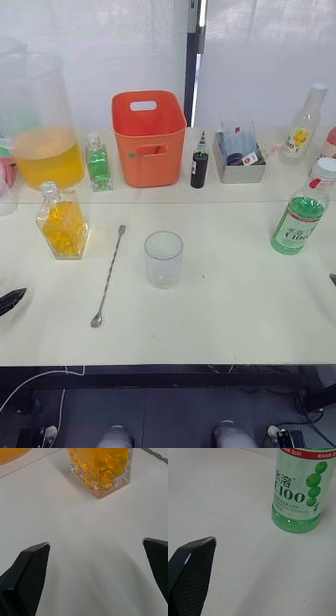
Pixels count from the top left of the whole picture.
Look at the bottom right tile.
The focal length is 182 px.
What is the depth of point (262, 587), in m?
0.171
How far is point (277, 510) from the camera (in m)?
0.218
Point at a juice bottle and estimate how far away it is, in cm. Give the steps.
Location: (308, 478)
Edges: (275, 471), (332, 476)
Size in the image = sqrt((332 - 275)^2 + (476 - 471)^2) = 57 px
Physical size ≈ 5.7 cm
Distance from the camera = focal length * physical size / size in the image = 182 * 5.7 / 57 = 18.2 cm
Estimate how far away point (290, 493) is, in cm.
19.0
